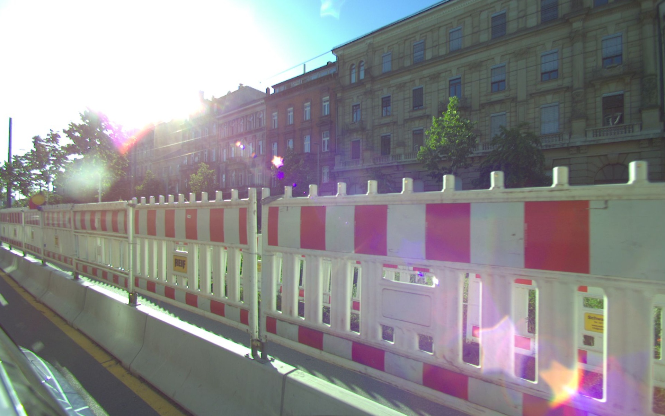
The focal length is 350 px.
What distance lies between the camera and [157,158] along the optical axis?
6982cm

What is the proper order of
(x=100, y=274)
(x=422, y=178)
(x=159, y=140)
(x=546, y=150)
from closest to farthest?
(x=100, y=274), (x=546, y=150), (x=422, y=178), (x=159, y=140)

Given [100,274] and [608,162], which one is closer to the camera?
[100,274]

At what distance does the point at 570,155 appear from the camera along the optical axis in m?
23.0

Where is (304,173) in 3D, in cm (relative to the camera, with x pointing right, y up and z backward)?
(-133, 193, -2049)

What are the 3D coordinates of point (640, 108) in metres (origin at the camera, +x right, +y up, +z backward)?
(19.06, 5.79, -20.99)

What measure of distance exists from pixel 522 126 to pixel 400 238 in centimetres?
1024

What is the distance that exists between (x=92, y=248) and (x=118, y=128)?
1046 cm

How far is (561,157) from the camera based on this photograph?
23.4m

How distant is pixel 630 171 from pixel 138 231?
27354mm

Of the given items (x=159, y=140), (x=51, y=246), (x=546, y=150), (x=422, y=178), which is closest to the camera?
(x=51, y=246)

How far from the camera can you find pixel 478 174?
26947mm

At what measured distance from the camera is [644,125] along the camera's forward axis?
2043cm

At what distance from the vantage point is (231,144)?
5076 centimetres

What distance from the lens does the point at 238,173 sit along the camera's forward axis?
47506 mm

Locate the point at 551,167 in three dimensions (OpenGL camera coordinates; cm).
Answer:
(1551, 264, -2385)

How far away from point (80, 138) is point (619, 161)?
28650 millimetres

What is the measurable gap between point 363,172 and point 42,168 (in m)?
24.7

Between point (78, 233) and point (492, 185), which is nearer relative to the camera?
point (78, 233)

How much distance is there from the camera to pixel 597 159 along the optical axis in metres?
22.2

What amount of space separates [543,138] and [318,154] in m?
21.7

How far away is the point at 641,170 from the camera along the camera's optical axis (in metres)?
20.8

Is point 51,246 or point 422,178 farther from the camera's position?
point 422,178
